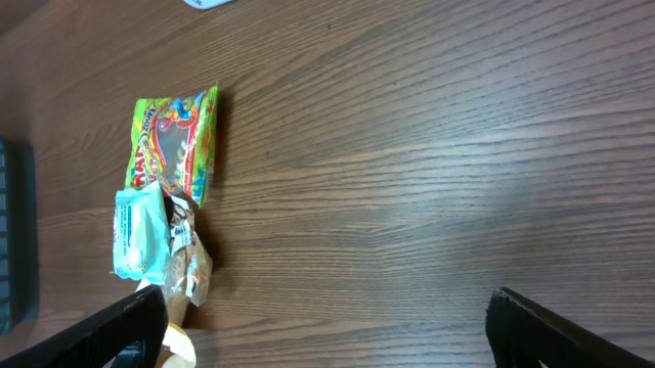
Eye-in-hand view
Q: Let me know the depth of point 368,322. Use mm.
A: 323 millimeters.
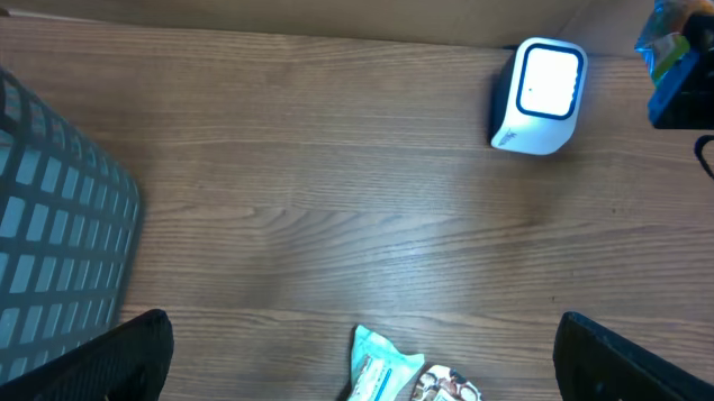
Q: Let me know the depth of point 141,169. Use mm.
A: 466 millimeters.
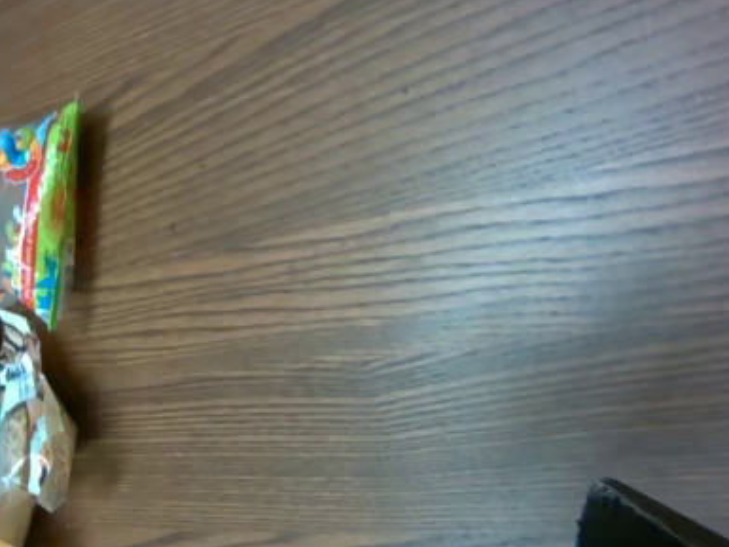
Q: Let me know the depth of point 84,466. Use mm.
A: 386 millimeters.
